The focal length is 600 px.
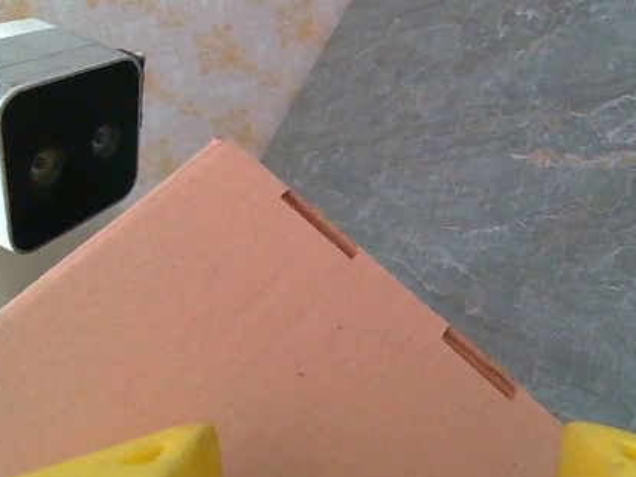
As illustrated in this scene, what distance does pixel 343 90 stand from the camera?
1.936 ft

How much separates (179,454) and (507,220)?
30.6 cm

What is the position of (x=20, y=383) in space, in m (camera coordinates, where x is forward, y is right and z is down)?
(0.104, -0.048, 0.024)

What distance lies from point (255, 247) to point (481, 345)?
0.247m

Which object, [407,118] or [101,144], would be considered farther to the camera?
[407,118]

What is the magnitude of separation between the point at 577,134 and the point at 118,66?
0.274 meters

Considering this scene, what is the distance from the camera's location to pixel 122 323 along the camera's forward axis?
0.364ft

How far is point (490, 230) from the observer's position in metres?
0.362

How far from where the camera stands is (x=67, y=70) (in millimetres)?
136

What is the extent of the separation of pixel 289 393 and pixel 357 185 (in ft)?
1.313

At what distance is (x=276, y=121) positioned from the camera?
2.341 feet

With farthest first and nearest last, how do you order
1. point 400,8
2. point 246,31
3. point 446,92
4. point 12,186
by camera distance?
point 246,31 > point 400,8 > point 446,92 > point 12,186

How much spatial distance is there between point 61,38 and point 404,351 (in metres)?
0.111

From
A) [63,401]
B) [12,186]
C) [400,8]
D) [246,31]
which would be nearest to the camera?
[63,401]

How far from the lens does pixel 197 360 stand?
0.367ft

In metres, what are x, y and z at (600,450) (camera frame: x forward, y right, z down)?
(0.076, 0.037, 0.028)

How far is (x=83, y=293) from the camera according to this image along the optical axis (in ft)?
0.366

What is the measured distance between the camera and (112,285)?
0.113 m

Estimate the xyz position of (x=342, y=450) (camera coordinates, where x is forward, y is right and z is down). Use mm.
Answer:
(110, 5, 39)

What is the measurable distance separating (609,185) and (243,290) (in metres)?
0.255

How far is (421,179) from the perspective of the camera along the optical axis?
43.6cm

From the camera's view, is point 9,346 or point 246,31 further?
point 246,31

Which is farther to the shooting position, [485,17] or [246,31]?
[246,31]
